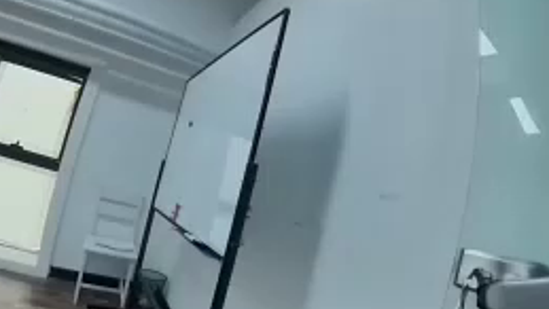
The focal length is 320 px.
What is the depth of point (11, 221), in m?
2.475
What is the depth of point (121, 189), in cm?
259.2
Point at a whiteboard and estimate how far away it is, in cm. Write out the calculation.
Location: (215, 138)
Edge pixels: (189, 235), (240, 43)
Size in the image = sqrt((240 - 189)**2 + (235 - 43)**2) = 199 px
Real size ~ 91.8 cm
Distance from the camera = focal length * real size / size in the image = 320 * 91.8 / 199 = 147.6 cm
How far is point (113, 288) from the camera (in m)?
2.446
